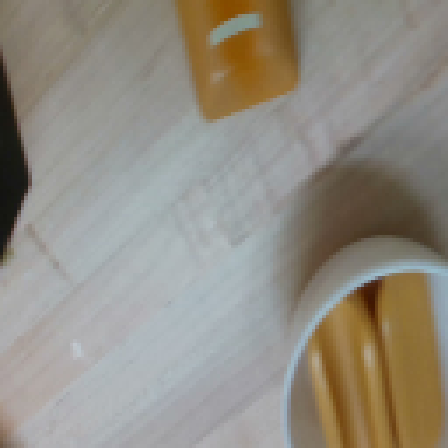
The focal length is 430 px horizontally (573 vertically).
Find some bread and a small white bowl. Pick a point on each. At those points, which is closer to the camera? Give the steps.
Bread: at (239, 54), depth ~ 18.3 cm
Small white bowl: at (376, 341), depth ~ 20.8 cm
Depths: 18.3 < 20.8
Closer: bread
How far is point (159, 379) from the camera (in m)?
0.261
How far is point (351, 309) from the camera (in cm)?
20.3
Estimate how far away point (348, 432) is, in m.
0.218
